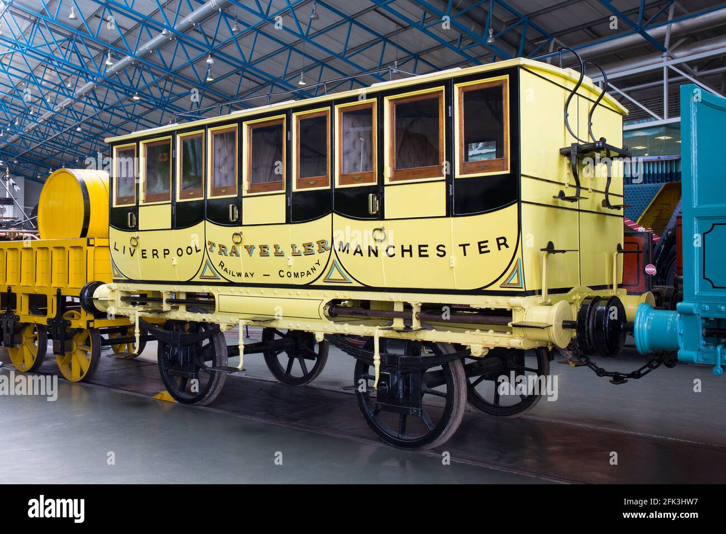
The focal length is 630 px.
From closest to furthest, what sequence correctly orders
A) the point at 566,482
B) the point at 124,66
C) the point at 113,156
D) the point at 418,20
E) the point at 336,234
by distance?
the point at 566,482 → the point at 336,234 → the point at 113,156 → the point at 418,20 → the point at 124,66

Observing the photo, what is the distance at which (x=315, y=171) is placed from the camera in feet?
20.7

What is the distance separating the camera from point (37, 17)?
20953mm

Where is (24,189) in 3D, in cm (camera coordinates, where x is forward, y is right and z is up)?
(5109, -2753, 633)

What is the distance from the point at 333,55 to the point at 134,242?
37.4 ft

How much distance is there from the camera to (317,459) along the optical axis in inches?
224

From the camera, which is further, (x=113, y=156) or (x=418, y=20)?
(x=418, y=20)

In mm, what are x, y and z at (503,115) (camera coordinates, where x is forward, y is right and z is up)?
(5121, 1144, 1231)

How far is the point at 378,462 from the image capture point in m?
5.59

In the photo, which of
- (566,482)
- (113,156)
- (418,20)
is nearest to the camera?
(566,482)

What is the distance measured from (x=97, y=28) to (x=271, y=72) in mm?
5943

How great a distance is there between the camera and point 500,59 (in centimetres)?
1717

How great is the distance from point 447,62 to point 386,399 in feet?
47.5

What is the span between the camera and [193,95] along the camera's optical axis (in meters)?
23.2

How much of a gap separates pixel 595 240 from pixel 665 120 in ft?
33.9

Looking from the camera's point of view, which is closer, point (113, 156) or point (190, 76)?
point (113, 156)

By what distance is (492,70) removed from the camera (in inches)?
203

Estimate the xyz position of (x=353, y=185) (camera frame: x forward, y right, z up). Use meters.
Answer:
(5.95, -0.09, 0.77)

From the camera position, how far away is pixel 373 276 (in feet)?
19.2

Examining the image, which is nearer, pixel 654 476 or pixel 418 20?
pixel 654 476

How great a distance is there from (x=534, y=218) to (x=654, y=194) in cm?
854

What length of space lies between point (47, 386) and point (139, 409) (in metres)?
2.46

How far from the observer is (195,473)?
536 centimetres
